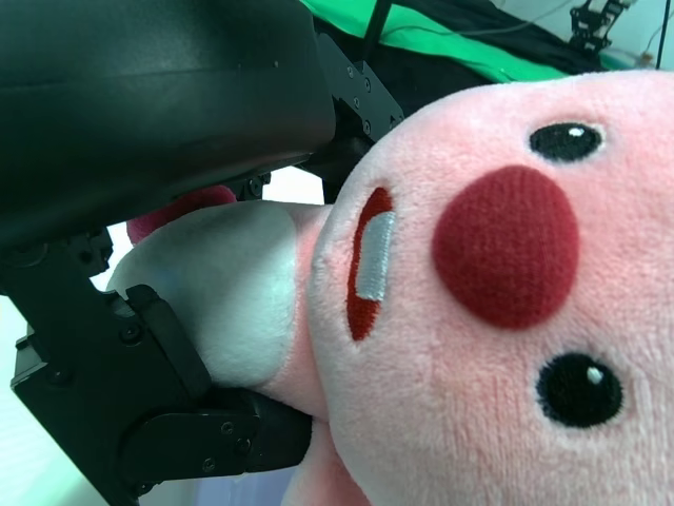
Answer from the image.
3D dist the surface at (135, 453) to the surface at (309, 137): 0.078 m
lens-to-surface at (126, 271) distance: 0.107 m
deeper of the surface at (223, 424) and the surface at (432, 246): the surface at (223, 424)
shallower of the surface at (135, 453) and the surface at (156, 35): the surface at (156, 35)
the surface at (309, 137) camera depth: 0.087 m
the surface at (490, 209) z distance from camera: 0.070 m
